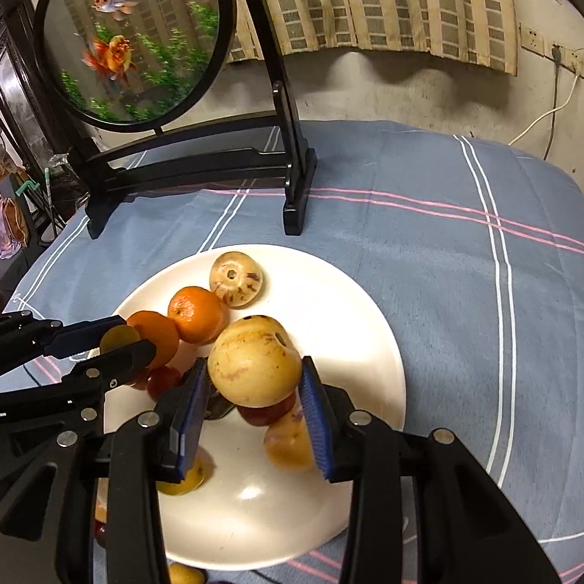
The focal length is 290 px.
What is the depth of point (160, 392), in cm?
19.2
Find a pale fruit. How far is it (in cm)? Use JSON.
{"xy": [253, 361], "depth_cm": 9.9}
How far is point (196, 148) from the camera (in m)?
0.473
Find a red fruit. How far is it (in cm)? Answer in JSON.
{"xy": [162, 378], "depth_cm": 19.7}
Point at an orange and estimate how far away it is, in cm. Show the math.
Location: (155, 327)
Endpoints: (144, 310), (169, 361)
Apparent size = √((169 − 144)² + (361 − 310)²) = 57 px
Physical size ≈ 4.0 cm
Depth = focal length × physical size / apparent size = 290 × 4.0 / 57 = 20.4 cm
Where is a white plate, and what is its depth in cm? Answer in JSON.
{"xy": [253, 514], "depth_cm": 14.6}
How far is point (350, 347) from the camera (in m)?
0.189
